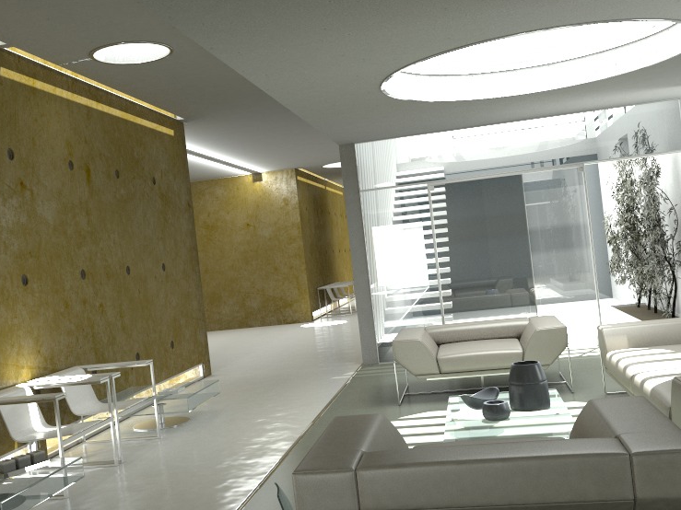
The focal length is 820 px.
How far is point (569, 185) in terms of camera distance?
9553 millimetres

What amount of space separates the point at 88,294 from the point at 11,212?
1.36m

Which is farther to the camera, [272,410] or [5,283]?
[272,410]

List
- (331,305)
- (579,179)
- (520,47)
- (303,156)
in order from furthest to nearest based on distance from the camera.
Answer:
(331,305) → (303,156) → (579,179) → (520,47)

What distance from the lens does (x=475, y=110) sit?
8578 mm

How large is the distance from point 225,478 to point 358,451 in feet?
7.44

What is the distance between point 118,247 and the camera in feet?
26.7

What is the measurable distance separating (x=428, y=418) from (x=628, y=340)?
1662 millimetres

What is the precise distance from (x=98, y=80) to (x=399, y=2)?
4.27 meters

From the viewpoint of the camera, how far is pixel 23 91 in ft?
21.8

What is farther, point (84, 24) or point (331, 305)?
point (331, 305)

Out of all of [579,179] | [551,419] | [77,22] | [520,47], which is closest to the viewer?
[551,419]

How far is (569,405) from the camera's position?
6.49 m

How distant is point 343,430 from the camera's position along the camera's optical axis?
373cm

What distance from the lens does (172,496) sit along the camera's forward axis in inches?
197

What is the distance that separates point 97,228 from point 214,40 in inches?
138

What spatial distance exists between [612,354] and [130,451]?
12.4ft

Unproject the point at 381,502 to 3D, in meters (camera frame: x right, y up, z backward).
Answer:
(0.15, -0.92, -3.05)

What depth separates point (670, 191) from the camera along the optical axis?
1030 centimetres

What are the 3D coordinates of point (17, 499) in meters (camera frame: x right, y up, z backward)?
(-1.72, -1.31, -4.27)

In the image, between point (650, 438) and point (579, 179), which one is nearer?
point (650, 438)

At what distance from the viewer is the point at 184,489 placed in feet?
16.9

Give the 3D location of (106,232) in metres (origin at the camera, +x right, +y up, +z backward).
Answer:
(-2.29, 0.22, -7.90)
